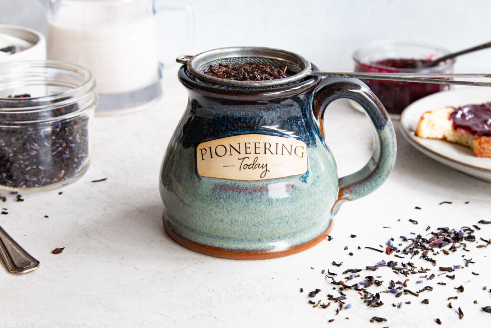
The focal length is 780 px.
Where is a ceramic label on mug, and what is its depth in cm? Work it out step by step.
Location: (251, 158)
Endpoints: (196, 158), (306, 157)
Size in the image = √((306 - 196)² + (158 - 157)²) = 110 px
Physical size ≈ 5.9 cm
Distance = focal length · physical size / size in the image = 780 · 5.9 / 110 = 41.8 cm
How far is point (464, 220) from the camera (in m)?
0.484
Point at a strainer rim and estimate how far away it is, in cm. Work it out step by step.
Location: (248, 53)
Endpoints: (177, 60), (310, 66)
Size in the image = √((310 - 177)² + (66 - 60)²) = 133 px
Physical size ≈ 7.5 cm
Distance = focal length · physical size / size in the image = 780 · 7.5 / 133 = 44.0 cm
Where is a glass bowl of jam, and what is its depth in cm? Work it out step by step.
Location: (401, 64)
Endpoints: (355, 68), (452, 72)
Size in the image = √((452 - 355)² + (72 - 68)²) = 97 px
Physical size ≈ 8.3 cm
Distance = focal length · physical size / size in the image = 780 · 8.3 / 97 = 66.7 cm
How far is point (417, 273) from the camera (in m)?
0.431
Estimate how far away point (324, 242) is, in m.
0.459
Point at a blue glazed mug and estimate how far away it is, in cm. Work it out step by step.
Location: (263, 167)
Endpoints: (163, 202), (389, 122)
Size in the image = √((389 - 163)² + (202 - 122)²) = 240 px
Physical size ≈ 13.0 cm
Distance = focal length · physical size / size in the image = 780 · 13.0 / 240 = 42.2 cm
